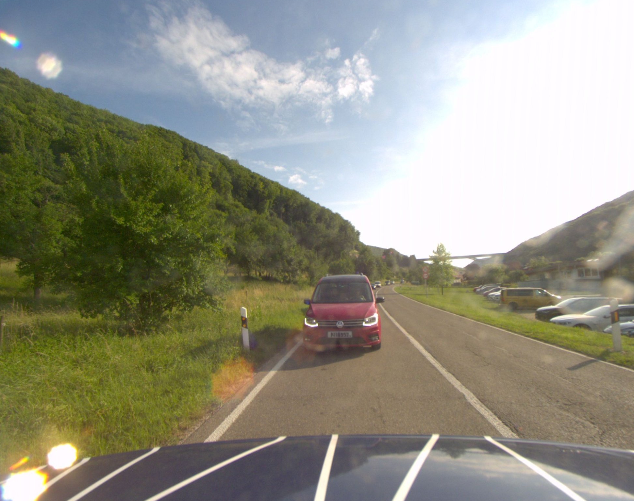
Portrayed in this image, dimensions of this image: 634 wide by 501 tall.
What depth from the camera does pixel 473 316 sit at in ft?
42.9

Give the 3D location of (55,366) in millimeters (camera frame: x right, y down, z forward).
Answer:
(-4642, 2081, 5401)

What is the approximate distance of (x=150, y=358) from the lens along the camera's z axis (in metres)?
5.85

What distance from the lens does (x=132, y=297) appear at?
8.45 m

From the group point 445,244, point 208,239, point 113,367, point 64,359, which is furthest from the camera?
point 445,244

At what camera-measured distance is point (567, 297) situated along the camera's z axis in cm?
3663

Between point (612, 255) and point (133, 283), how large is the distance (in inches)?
1554

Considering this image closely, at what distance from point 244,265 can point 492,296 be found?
102ft

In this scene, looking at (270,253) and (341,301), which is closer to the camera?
(341,301)

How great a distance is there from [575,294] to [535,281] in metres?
31.7

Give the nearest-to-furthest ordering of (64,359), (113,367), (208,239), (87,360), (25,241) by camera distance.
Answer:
(113,367)
(87,360)
(64,359)
(208,239)
(25,241)

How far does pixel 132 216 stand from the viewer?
871 centimetres

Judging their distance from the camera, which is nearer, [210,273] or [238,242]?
[210,273]

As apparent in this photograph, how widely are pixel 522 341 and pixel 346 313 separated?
207 inches

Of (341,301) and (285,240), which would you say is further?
(285,240)

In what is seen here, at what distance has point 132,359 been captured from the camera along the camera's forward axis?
248 inches

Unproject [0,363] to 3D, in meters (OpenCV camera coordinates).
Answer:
(-6.16, 2.24, 6.01)

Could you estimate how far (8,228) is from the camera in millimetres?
15863

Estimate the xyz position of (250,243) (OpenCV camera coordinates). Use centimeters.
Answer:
(-708, -59, 3316)

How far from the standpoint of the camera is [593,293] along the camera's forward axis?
3898 cm

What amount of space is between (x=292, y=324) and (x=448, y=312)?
8916 millimetres

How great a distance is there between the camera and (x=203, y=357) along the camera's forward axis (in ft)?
20.1

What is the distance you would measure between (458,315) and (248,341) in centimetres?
1015
